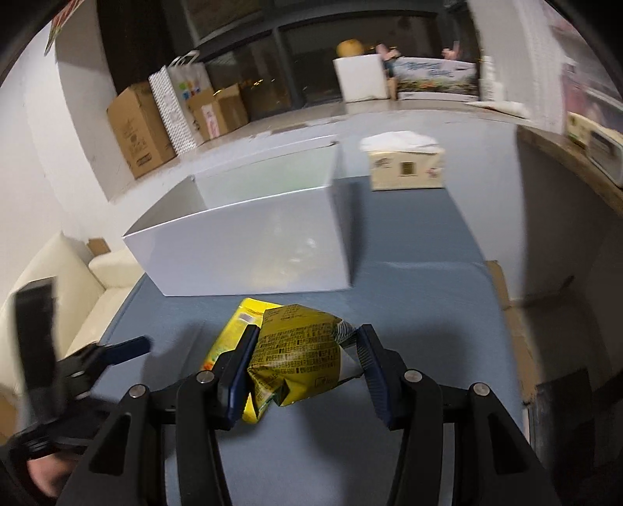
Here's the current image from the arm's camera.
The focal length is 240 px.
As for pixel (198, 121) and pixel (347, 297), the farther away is pixel (198, 121).
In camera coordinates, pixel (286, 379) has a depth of 8.4 cm.
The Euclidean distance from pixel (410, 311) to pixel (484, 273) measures 11.0 cm.
